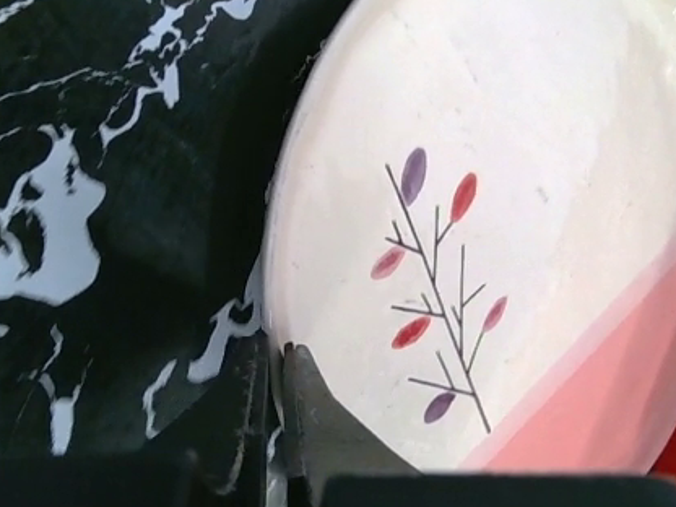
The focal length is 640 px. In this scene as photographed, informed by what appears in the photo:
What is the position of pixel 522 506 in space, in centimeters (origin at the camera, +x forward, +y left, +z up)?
(3.3, -1.0, -1.3)

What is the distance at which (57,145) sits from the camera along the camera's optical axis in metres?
0.140

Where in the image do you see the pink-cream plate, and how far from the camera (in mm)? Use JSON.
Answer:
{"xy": [499, 190], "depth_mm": 184}

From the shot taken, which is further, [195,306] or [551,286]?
[551,286]

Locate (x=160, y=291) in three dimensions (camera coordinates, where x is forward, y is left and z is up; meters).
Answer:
(0.155, 0.045, -0.010)

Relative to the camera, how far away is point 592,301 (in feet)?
0.679

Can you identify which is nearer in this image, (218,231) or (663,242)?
(218,231)

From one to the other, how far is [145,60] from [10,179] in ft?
0.137

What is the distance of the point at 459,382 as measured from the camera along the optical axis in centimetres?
18.5

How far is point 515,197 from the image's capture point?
187mm

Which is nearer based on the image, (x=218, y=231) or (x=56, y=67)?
(x=56, y=67)

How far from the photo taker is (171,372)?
0.521ft

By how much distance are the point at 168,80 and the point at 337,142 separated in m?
0.044

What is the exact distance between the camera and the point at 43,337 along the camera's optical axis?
14.1 centimetres

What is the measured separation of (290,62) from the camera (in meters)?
0.168

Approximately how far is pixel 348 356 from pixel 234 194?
0.167 feet

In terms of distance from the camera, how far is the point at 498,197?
18.4 cm

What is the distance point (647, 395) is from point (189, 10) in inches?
7.68
